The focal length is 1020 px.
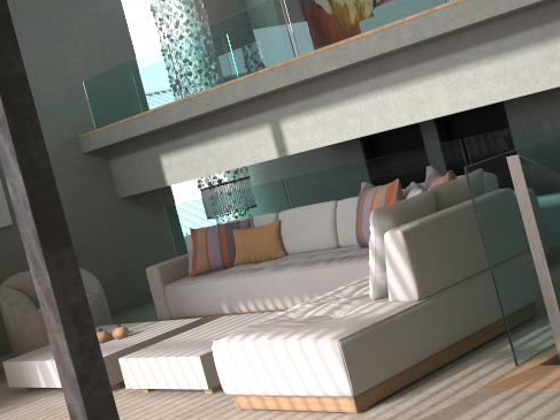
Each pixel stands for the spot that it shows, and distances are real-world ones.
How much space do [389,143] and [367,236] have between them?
3369 mm

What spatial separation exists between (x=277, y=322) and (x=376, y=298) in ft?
1.77

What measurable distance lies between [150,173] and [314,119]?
262 cm

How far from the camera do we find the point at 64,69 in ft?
36.1

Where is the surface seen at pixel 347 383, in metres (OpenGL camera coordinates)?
(0.31, -0.79, -4.70)

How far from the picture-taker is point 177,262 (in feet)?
29.4

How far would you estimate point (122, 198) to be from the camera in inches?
444

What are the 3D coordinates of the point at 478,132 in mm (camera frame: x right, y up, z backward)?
(1909, 740, -9700)

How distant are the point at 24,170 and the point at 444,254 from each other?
2452 mm

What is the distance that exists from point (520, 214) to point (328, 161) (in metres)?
6.13

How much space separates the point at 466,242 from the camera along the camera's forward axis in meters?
5.36

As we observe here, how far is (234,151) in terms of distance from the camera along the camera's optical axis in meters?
9.59

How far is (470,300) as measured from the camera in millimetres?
5309

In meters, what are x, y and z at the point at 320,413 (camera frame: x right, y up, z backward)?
(0.20, -0.98, -4.97)

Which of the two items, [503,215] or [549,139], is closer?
[503,215]

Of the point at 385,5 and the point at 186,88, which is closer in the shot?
the point at 385,5

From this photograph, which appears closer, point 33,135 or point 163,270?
point 33,135

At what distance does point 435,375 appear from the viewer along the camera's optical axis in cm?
509

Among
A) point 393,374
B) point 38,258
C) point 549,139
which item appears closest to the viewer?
point 38,258

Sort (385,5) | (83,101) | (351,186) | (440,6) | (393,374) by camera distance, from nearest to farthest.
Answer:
(393,374) < (440,6) < (385,5) < (351,186) < (83,101)

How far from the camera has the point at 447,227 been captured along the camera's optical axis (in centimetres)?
528

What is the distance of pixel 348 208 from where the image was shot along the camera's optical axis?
8.04m

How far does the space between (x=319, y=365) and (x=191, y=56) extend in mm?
5348
